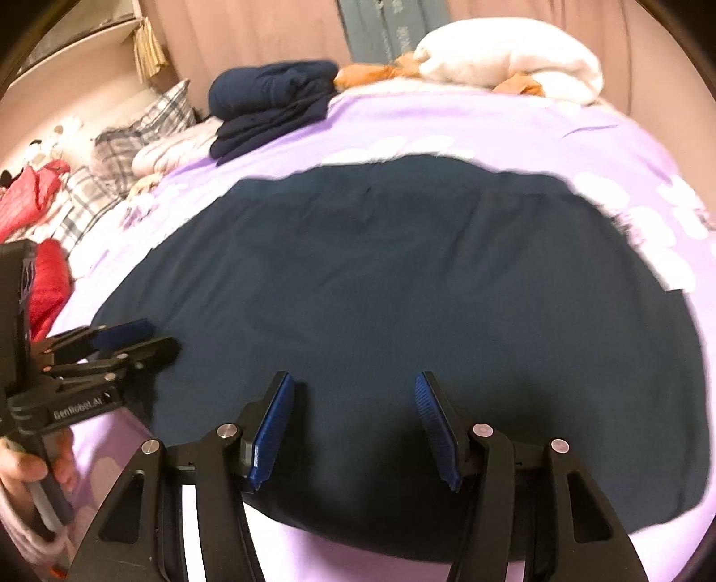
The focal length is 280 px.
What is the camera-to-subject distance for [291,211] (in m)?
0.256

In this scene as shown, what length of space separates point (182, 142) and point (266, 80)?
0.438m

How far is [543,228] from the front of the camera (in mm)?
162

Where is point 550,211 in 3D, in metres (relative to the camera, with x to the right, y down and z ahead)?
(0.155, -0.075, 0.170)

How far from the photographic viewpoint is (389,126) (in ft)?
1.455

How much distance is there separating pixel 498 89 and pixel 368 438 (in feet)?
2.191

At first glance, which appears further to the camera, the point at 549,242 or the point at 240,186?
the point at 240,186

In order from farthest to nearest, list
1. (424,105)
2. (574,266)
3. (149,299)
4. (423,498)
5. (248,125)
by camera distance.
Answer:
(248,125), (424,105), (149,299), (574,266), (423,498)

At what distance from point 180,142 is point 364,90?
0.622 metres

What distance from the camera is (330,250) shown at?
8.07 inches

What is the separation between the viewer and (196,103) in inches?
40.07

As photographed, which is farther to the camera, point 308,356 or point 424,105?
point 424,105

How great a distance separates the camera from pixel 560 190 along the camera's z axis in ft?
0.644

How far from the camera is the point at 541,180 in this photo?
21.5 cm

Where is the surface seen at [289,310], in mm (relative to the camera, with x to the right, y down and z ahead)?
(-43, 3, 174)

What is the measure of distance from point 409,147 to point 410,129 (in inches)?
3.61

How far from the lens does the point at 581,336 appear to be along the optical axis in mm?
114
